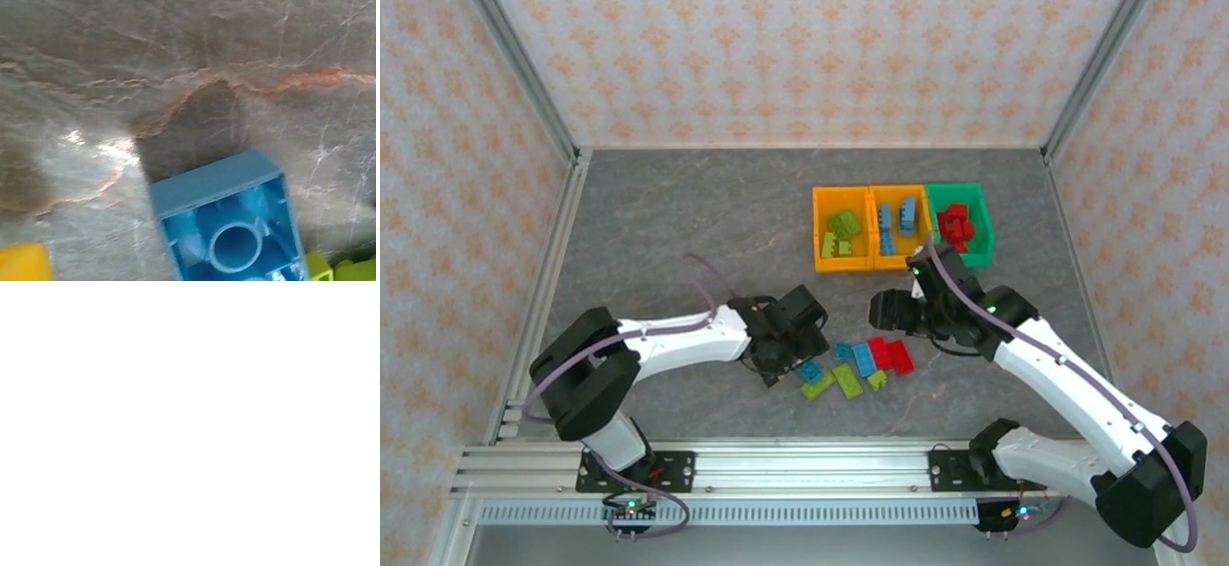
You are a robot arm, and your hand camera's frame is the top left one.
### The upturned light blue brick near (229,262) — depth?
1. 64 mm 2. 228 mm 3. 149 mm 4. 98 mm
4.

